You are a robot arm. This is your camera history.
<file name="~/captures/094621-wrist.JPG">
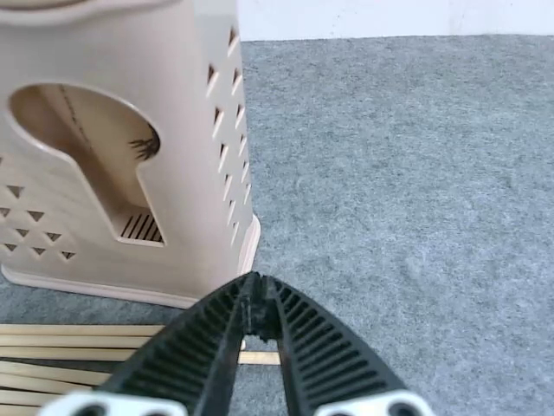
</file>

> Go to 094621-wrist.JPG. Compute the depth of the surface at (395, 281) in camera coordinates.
roughly 22.0 cm
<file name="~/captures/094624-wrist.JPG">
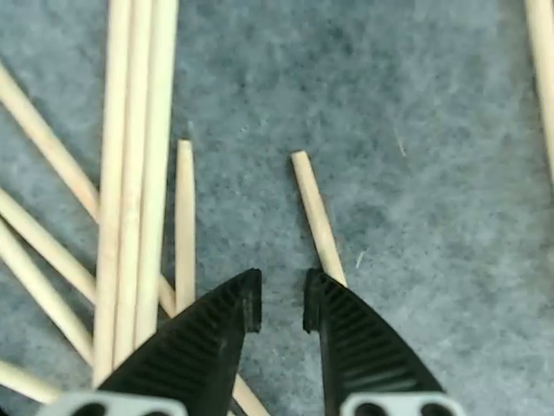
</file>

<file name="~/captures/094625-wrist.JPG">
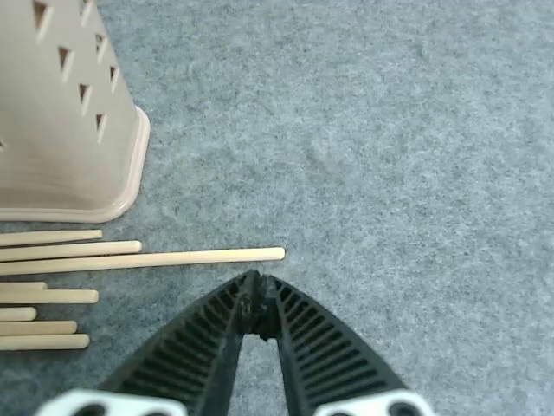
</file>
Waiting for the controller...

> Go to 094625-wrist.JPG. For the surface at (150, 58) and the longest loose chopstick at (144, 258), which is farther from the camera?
the surface at (150, 58)
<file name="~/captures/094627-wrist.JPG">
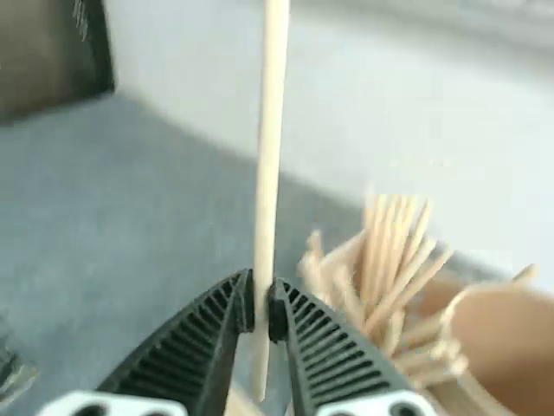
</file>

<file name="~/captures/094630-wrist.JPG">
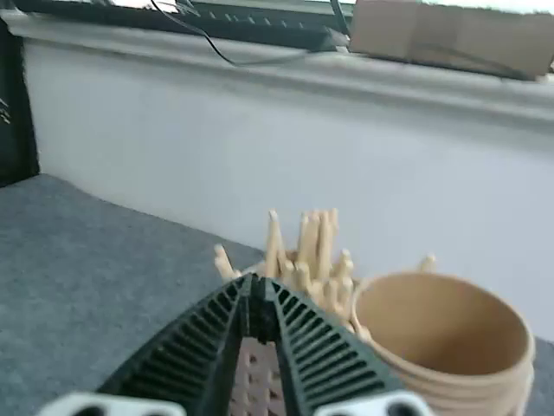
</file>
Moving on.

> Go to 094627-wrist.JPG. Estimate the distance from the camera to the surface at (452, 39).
roughly 36.2 cm
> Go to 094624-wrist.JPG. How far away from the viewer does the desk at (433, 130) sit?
roughly 10.8 cm
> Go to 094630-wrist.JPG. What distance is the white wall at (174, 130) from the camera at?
roughly 53.3 cm
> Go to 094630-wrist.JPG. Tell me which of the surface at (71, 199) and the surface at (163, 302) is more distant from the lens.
the surface at (71, 199)
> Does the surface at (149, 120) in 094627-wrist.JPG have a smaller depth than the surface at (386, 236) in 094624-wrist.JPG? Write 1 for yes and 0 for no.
0
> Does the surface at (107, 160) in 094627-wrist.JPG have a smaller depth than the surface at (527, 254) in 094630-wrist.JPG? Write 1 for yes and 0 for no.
0
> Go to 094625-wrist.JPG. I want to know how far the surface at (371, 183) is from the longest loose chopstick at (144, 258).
roughly 11.8 cm
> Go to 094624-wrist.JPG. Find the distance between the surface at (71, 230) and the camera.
roughly 11.8 cm
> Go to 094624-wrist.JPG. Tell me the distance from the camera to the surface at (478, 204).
roughly 11.4 cm
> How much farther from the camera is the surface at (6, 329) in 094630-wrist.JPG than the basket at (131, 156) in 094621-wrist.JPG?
22.9 cm
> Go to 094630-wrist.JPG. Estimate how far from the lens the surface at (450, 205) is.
roughly 41.5 cm
